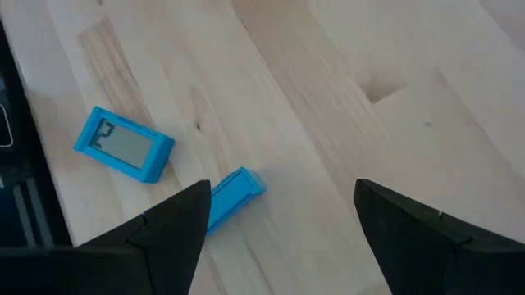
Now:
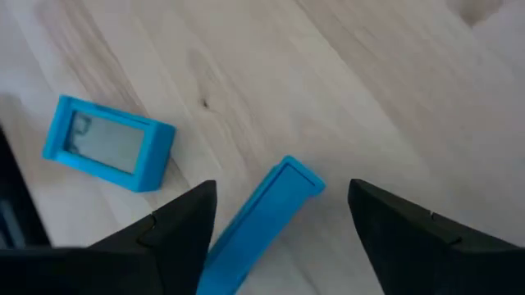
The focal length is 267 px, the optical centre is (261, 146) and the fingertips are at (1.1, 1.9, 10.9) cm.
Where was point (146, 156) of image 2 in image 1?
[152, 158]
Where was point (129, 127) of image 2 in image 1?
[141, 136]
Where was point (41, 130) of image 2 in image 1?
[72, 129]
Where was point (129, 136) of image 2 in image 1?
[140, 142]
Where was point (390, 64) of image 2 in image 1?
[321, 117]
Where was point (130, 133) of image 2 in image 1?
[141, 141]
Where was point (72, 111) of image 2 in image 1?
[101, 118]
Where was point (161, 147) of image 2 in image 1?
[163, 153]
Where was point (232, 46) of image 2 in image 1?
[222, 88]
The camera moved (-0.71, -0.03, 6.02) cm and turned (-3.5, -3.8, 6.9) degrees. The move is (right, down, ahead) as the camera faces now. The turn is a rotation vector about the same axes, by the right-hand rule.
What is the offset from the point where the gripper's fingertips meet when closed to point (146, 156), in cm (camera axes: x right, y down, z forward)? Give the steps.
Match in image 1: (152, 158)
Lens distortion: small
Without the rotation = (152, 158) rotated by (3.5, 3.8, -6.9) degrees = (174, 153)
Shift in x = 174 - 146 = 28 px
Pixels from centre = 174 - 261 = -87 px
Depth = (focal length * move right - pixels from centre * move ahead) / shift = (267 * (-0.71) - (-87) * 6.02) / 28 = (-189.57 - (-523.74)) / 28 = 334.17 / 28 = 11.9 cm
Right of the camera = (x - centre x) * depth / focal length = (146 - 261) * 11.9 / 267 = -5.1 cm
Down from the camera = (y - centre y) * depth / focal length = (156 - 146) * 11.9 / 267 = 0.4 cm
Offset = (right, down, depth) - fingertips = (-5.1, 0.4, 11.9) - (1.1, 1.9, 10.9) = (-6.2, -1.5, 1.0) cm
Would the fingertips close on that exact spot? no
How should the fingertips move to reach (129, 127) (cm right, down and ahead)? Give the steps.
Match in image 1: (141, 136)
Lens distortion: small
Without the rotation = (141, 136) rotated by (3.5, 3.8, -6.9) degrees = (160, 133)
Shift in x = 160 - 129 = 31 px
Pixels from centre = 160 - 261 = -101 px
Depth = (focal length * move right - pixels from centre * move ahead) / shift = (267 * (-0.71) - (-101) * 6.02) / 31 = (-189.57 - (-608.02)) / 31 = 418.45 / 31 = 13.5 cm
Right of the camera = (x - centre x) * depth / focal length = (129 - 261) * 13.5 / 267 = -6.7 cm
Down from the camera = (y - centre y) * depth / focal length = (127 - 146) * 13.5 / 267 = -1.0 cm
Offset = (right, down, depth) - fingertips = (-6.7, -1.0, 13.5) - (1.1, 1.9, 10.9) = (-7.8, -2.9, 2.6) cm
Would the fingertips close on that exact spot? no
